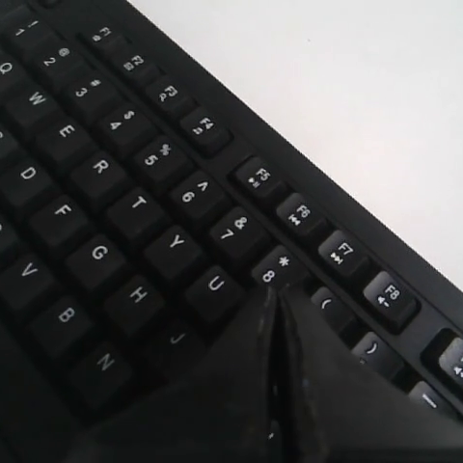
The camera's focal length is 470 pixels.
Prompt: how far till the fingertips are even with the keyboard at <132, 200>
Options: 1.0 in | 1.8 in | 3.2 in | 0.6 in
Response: 1.8 in

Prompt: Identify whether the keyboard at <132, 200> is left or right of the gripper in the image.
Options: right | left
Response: left

